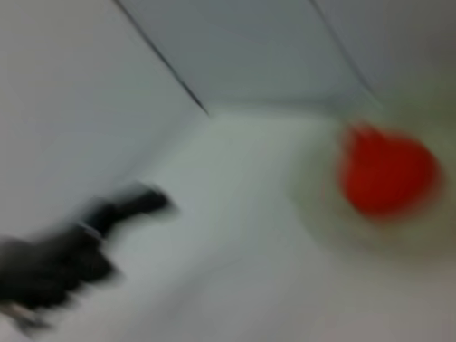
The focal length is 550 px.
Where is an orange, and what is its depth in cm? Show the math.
Pixel: (387, 172)
Endpoints: (378, 217), (399, 133)
Span in the image = √((399 − 378)² + (217 − 133)²) = 87 px
Real span ≈ 7.5 cm
Depth = focal length × real span ÷ span in the image = 550 × 7.5 ÷ 87 = 47.4 cm
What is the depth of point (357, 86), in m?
0.650
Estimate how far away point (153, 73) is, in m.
0.965
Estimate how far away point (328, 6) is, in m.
0.586
